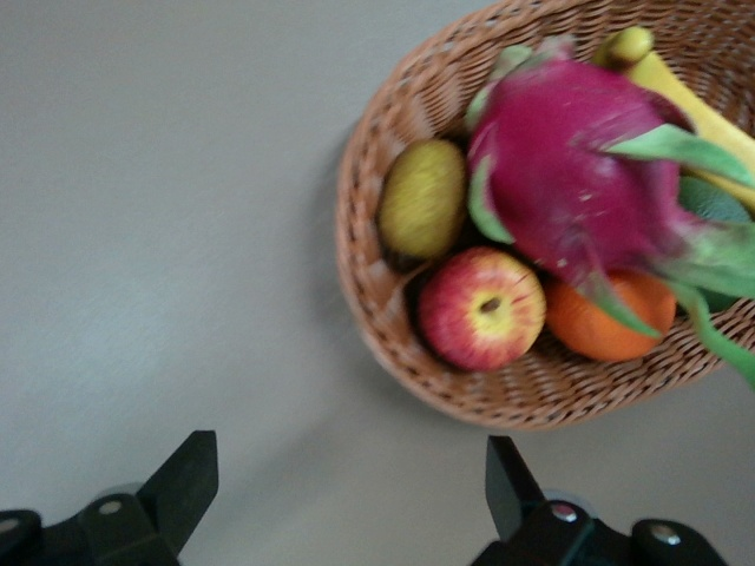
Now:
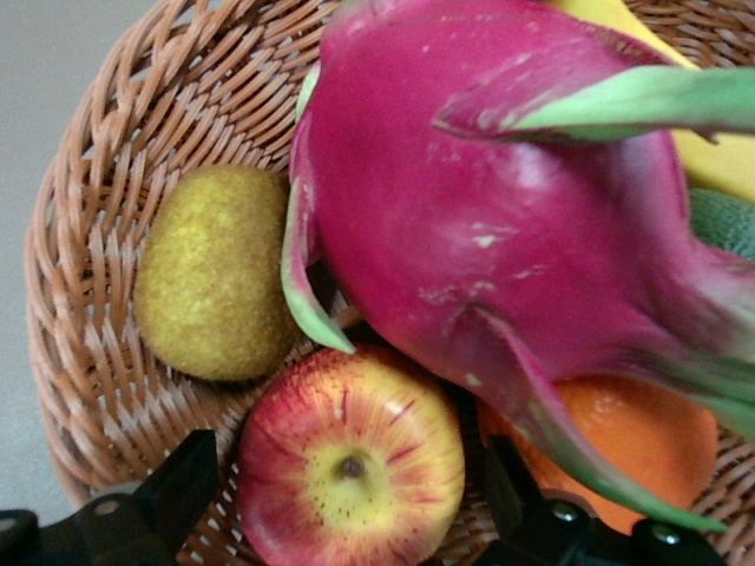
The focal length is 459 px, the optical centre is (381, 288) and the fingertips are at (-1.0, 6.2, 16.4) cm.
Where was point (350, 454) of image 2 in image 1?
[494, 297]
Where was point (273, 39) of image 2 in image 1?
[461, 69]
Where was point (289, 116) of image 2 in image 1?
[454, 113]
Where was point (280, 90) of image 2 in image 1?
[454, 95]
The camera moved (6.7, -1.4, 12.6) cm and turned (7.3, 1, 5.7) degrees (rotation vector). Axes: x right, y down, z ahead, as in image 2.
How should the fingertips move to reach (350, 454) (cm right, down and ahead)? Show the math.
Same point in image 1: (494, 297)
Lens distortion: small
Without the rotation = (494, 297) rotated by (-7.3, -1, -5.7) degrees = (490, 345)
Disparity in x = 490 - 350 = 140 px
Pixels from centre = 490 - 381 = 109 px
Depth = (focal length × move right - pixels from centre × move ahead) / disparity = (459 × 6.7 - 109 × 12.6) / 140 = (3075.3 - 1373.4) / 140 = 1701.9 / 140 = 12.2 cm
Right of the camera = (x - centre x) × depth / focal length = (350 - 381) × 12.2 / 459 = -0.8 cm
Down from the camera = (y - centre y) × depth / focal length = (454 - 288) × 12.2 / 459 = 4.4 cm
Offset = (right, down, depth) - fingertips = (-0.8, 4.4, 12.2) - (-1.0, 6.2, 16.4) = (0.2, -1.8, -4.2) cm
Between the fingers? no
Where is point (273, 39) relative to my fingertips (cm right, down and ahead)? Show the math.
Same point in image 1: (461, 69)
Lens distortion: small
Without the rotation = (461, 69) rotated by (-7.3, -1, -5.7) degrees = (431, 131)
Disparity in x = 431 - 273 = 158 px
Pixels from centre = 431 - 381 = 50 px
Depth = (focal length × move right - pixels from centre × move ahead) / disparity = (459 × 6.7 - 50 × 12.6) / 158 = (3075.3 - 630) / 158 = 2445.3 / 158 = 15.5 cm
Right of the camera = (x - centre x) × depth / focal length = (273 - 381) × 15.5 / 459 = -3.6 cm
Down from the camera = (y - centre y) × depth / focal length = (39 - 288) × 15.5 / 459 = -8.4 cm
Offset = (right, down, depth) - fingertips = (-3.6, -8.4, 15.5) - (-1.0, 6.2, 16.4) = (-2.6, -14.6, -0.9) cm
Between the fingers? no
